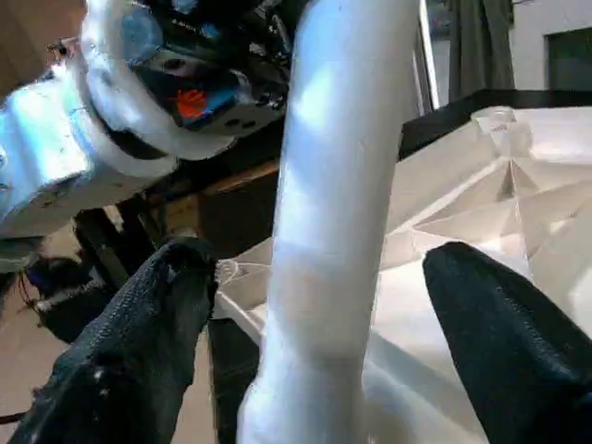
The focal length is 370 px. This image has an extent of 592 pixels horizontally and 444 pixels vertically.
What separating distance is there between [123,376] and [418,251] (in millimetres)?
316

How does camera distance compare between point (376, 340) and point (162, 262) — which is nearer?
point (162, 262)

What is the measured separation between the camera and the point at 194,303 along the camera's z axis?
0.082 m

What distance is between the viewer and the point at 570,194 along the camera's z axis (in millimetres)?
359

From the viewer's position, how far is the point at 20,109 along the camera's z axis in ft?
0.581

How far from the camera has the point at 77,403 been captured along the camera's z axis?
53mm

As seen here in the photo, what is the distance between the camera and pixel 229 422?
0.251m

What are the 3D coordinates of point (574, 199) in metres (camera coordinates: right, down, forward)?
(0.279, -0.026, 0.356)

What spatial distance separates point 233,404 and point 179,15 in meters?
0.246

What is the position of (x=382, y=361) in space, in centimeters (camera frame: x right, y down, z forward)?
(5.6, 8.7, 23.0)

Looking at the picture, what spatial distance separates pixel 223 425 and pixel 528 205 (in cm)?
33.7

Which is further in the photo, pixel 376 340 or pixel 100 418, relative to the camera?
pixel 376 340

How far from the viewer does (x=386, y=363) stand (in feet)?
0.747

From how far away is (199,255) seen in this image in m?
0.086

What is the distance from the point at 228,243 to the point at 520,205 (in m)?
0.371

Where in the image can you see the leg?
(333, 185)

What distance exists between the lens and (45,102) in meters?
0.176
